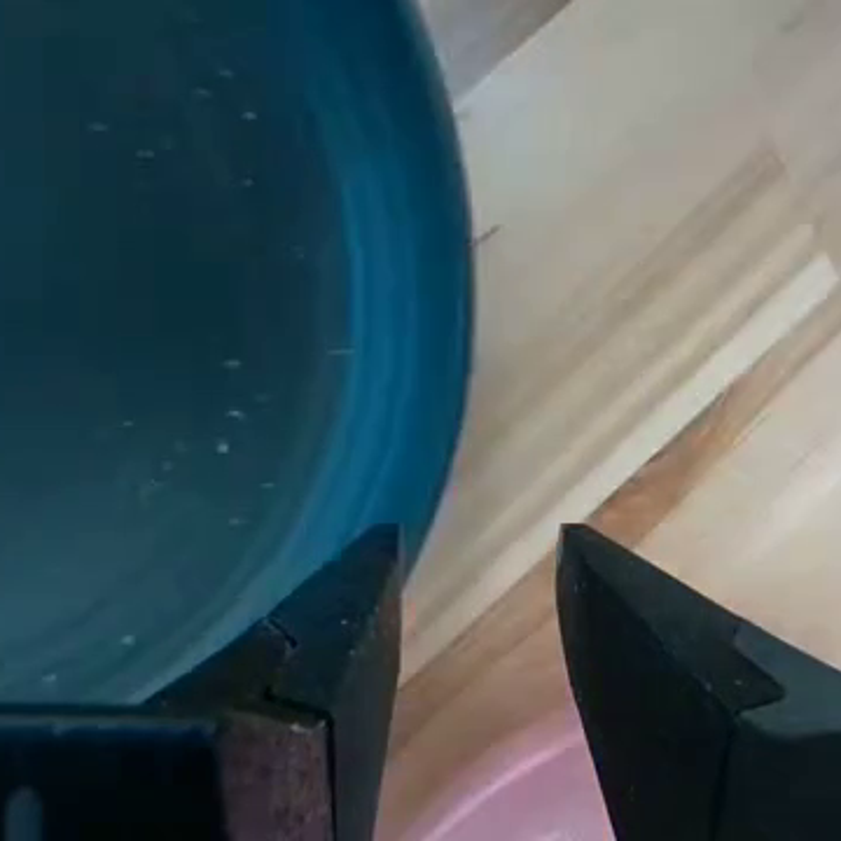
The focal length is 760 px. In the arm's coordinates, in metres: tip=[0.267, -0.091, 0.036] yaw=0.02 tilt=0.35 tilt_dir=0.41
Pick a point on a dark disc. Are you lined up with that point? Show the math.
Dark disc: pixel (19, 351)
Where the gripper would land: (398, 474)
Error right in the picture ≈ -0.066 m
Error up in the picture ≈ 0.026 m
Picture right, in the arm's axes = (cos(yaw), sin(yaw)) = (cos(0.02), sin(0.02)) = (1.000, 0.020)
Picture up, in the arm's axes = (-sin(yaw), cos(yaw)) = (-0.020, 1.000)
Move = error right × picture right + error up × picture up = -0.066 × (1.000, 0.020) + 0.026 × (-0.020, 1.000) = (-0.067, 0.025) m
Target = tip + move = (0.267, -0.091) + (-0.067, 0.025) = (0.200, -0.066) m
Distance to move = √((-0.067)² + 0.025²) = 0.072 m
Lined up (within 0.02 m)? 0.072 ≥ 0.02, so no
